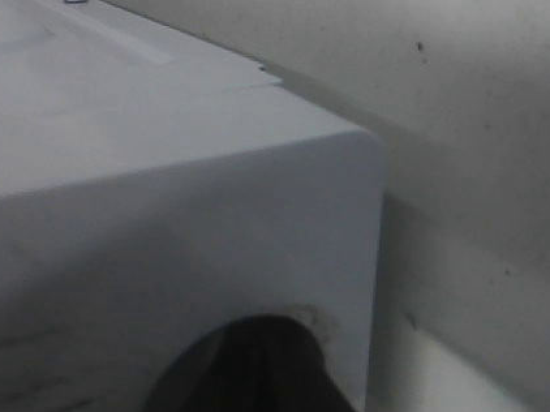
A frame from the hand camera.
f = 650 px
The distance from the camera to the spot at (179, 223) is 8.9 cm.
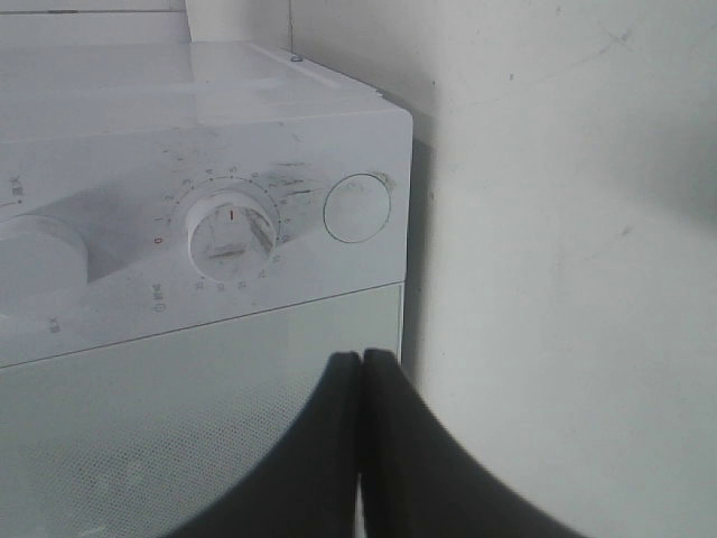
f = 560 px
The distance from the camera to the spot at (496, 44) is 22.9 cm.
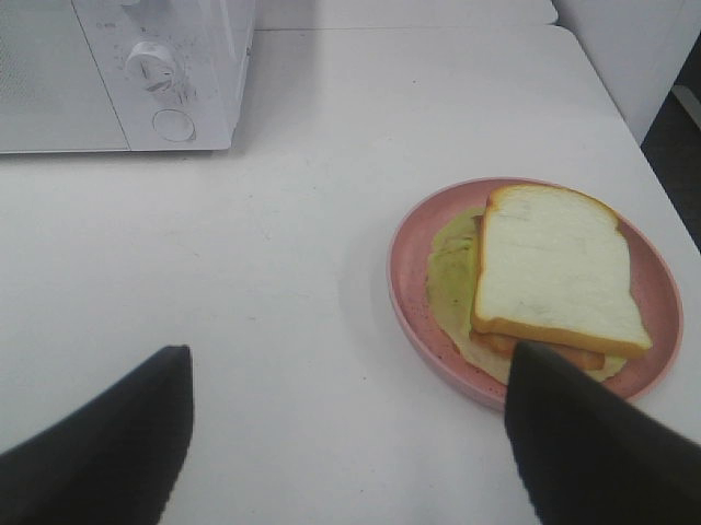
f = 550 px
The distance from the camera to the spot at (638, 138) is 59.1 cm.
